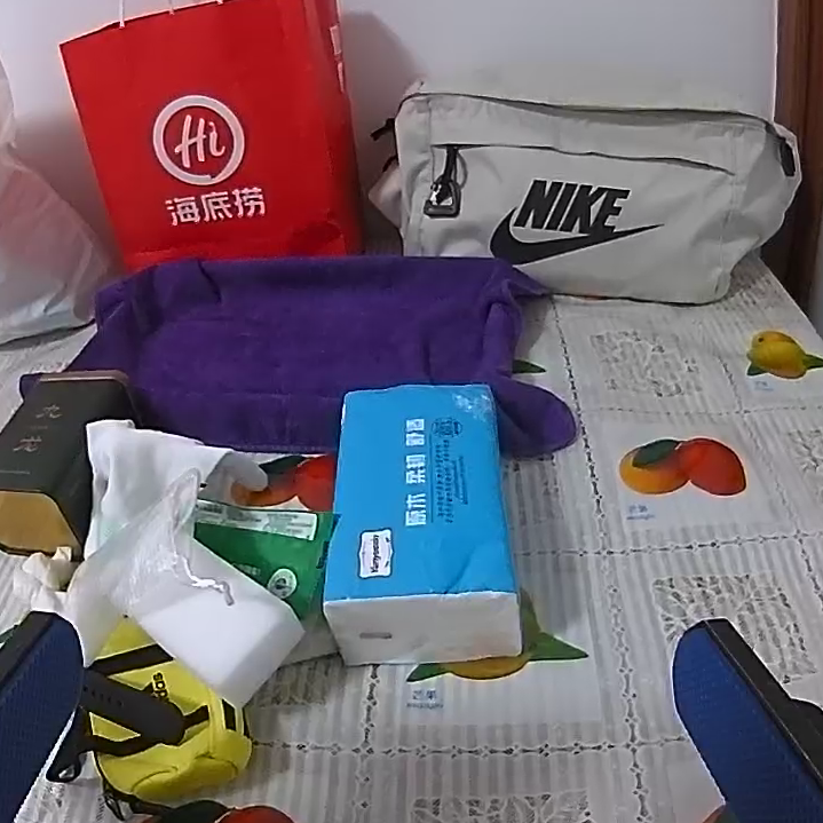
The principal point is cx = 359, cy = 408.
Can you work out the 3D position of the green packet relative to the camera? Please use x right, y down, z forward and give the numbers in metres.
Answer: [-0.048, 0.064, 0.348]
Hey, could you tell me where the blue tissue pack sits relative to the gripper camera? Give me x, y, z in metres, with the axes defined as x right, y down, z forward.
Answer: [0.020, 0.066, 0.309]
